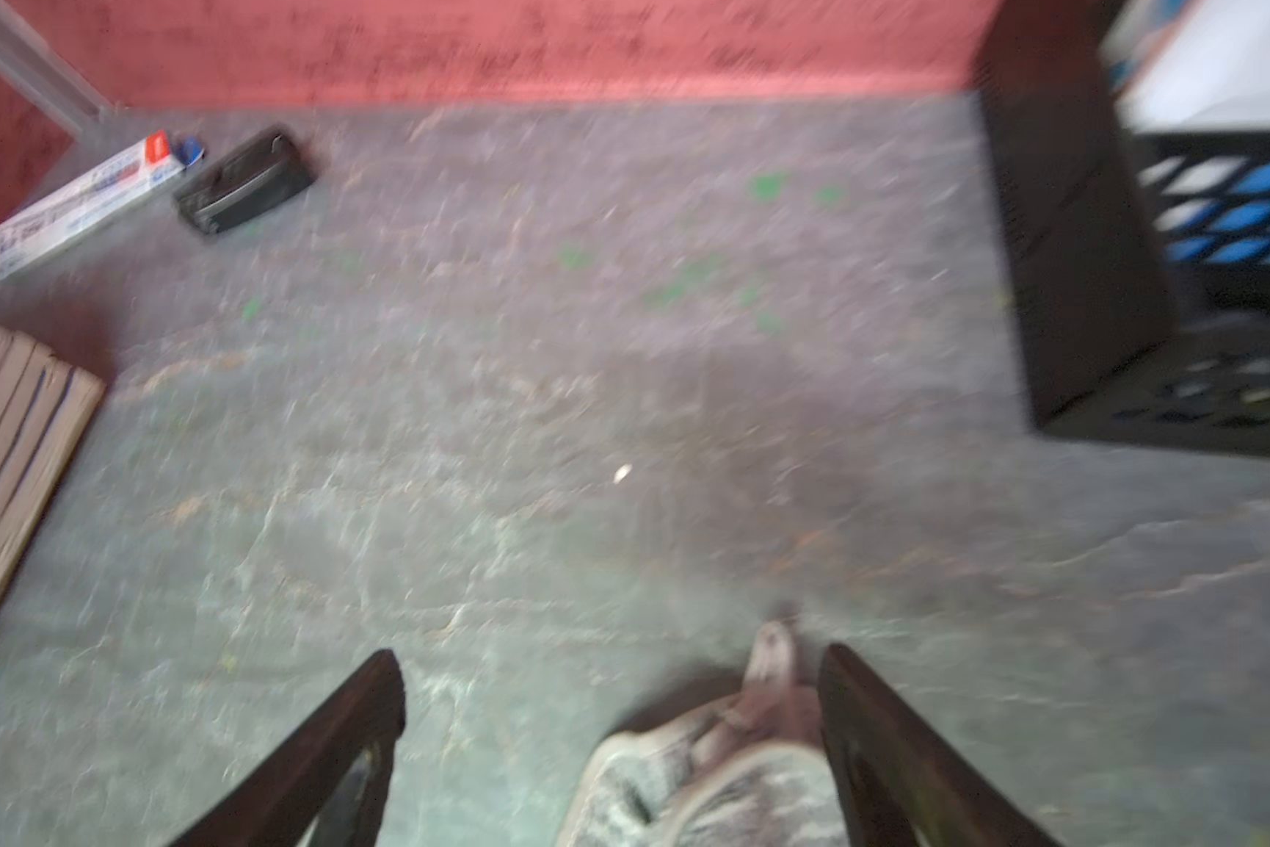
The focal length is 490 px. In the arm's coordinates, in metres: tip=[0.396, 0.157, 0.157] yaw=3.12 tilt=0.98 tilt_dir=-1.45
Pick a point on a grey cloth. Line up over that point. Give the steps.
Grey cloth: pixel (712, 767)
Where the gripper would land: (673, 689)
Offset right in the picture: about 0.016 m
Offset up in the picture: about -0.024 m
Picture right, in the arm's axes = (cos(yaw), sin(yaw)) = (cos(3.12), sin(3.12)) = (-1.000, 0.022)
Picture up, in the arm's axes = (-sin(yaw), cos(yaw)) = (-0.022, -1.000)
Move = offset right * picture right + offset up * picture up = 0.016 * (-1.000, 0.022) + (-0.024) * (-0.022, -1.000) = (-0.015, 0.024) m
Goal = tip + move = (0.396, 0.157) + (-0.015, 0.024) = (0.381, 0.181) m
Length of the move = sqrt((-0.015)^2 + 0.024^2) = 0.028 m
Already lined up (within 0.02 m)? 0.028 >= 0.02, so no
